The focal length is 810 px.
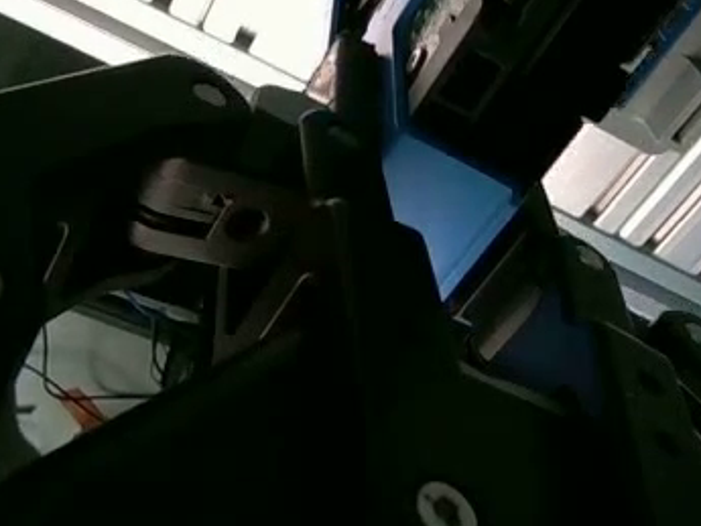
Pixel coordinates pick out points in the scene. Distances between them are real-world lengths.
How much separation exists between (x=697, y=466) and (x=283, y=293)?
0.162ft

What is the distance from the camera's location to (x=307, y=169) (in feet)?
0.345

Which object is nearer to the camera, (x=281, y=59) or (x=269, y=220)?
(x=269, y=220)

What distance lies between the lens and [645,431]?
0.086 m

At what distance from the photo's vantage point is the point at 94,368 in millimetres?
1422

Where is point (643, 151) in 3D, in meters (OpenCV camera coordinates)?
(0.141, -0.054, 0.383)

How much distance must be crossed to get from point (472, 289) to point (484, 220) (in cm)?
1.4

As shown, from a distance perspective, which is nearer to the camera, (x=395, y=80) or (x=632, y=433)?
(x=632, y=433)

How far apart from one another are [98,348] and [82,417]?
0.616 feet

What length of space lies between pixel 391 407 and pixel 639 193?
0.364 metres

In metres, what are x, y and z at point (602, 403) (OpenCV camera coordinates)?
(0.028, 0.016, 0.091)

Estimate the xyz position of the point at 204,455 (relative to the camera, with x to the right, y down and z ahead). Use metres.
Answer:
(-0.012, 0.016, 0.069)

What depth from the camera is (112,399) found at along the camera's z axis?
1.466m

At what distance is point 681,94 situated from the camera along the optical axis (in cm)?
35.0

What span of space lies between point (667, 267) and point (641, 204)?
0.143 feet

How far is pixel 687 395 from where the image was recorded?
0.113 meters

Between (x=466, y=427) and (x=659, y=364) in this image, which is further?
(x=659, y=364)

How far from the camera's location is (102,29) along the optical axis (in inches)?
14.13

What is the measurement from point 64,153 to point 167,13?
0.948 feet

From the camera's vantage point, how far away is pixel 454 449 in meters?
0.075

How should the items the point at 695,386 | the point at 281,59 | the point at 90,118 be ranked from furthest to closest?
the point at 281,59, the point at 695,386, the point at 90,118

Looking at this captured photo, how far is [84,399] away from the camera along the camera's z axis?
146.4cm

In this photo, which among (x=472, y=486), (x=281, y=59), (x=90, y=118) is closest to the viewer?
(x=472, y=486)
